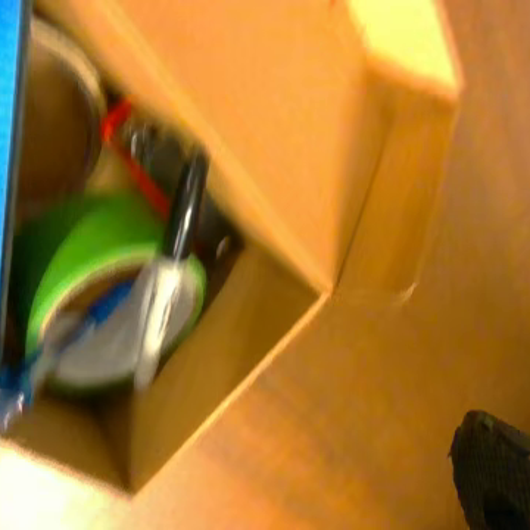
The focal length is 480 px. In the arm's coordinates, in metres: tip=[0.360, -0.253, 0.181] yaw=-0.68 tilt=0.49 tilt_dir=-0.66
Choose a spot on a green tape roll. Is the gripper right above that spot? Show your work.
Green tape roll: at (83, 249)
Going straight down, the gripper lands at: (71, 218)
Error right in the picture ≈ 0.001 m
Error up in the picture ≈ -0.009 m
Picture right, in the arm's axes = (cos(yaw), sin(yaw)) = (cos(-0.68), sin(-0.68)) = (0.778, -0.629)
Picture up, in the arm's axes = (-sin(yaw), cos(yaw)) = (0.629, 0.778)
Move = error right × picture right + error up × picture up = 0.001 × (0.778, -0.629) + (-0.009) × (0.629, 0.778) = (-0.005, -0.008) m
New position = tip + move = (0.360, -0.253) + (-0.005, -0.008) = (0.355, -0.261) m
Distance to move = √((-0.005)² + (-0.008)²) = 0.009 m
Lined up (within 0.02 m)? 0.009 < 0.02, so yes
